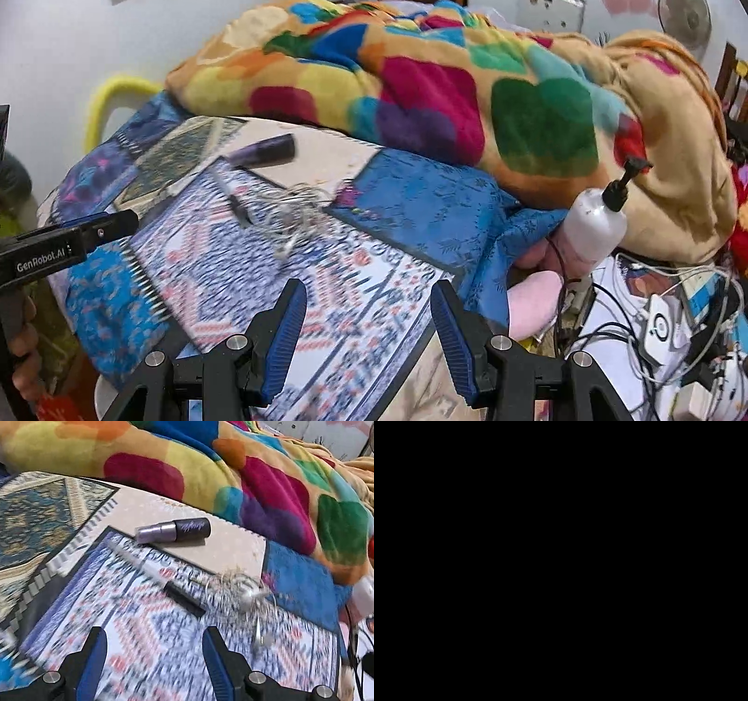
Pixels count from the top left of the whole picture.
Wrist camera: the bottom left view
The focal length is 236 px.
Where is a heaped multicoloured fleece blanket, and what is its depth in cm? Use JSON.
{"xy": [193, 453], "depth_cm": 35.3}
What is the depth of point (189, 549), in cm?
26.7
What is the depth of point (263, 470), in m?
0.337
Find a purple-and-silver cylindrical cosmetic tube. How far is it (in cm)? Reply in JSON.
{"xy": [173, 531], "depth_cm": 25.1}
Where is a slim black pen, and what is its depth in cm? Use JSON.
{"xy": [184, 595], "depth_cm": 22.5}
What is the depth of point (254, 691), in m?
0.067
